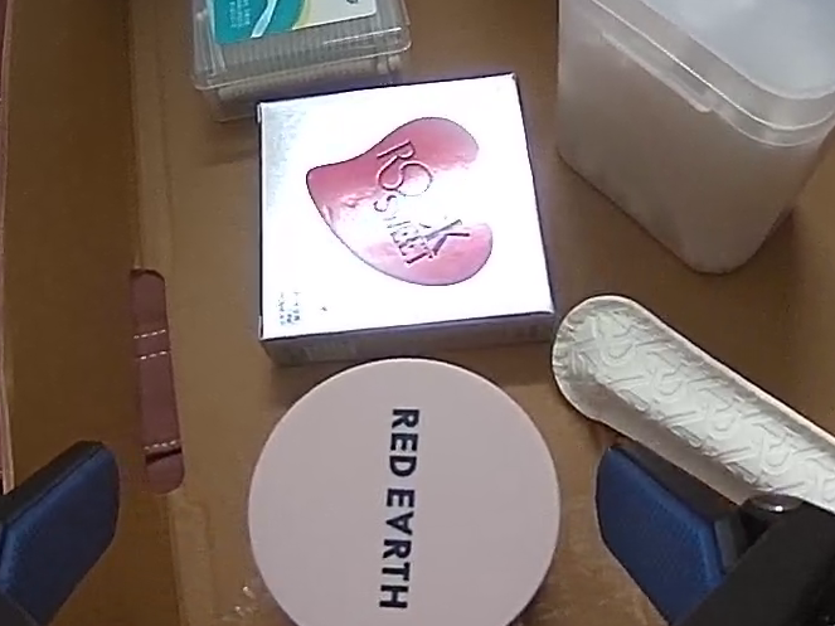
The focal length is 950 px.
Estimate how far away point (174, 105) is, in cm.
26.6
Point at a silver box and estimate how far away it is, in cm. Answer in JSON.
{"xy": [403, 221], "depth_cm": 22.0}
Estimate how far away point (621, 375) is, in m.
0.201
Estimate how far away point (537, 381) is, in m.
0.218
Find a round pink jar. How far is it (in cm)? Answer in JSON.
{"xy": [403, 510], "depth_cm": 15.9}
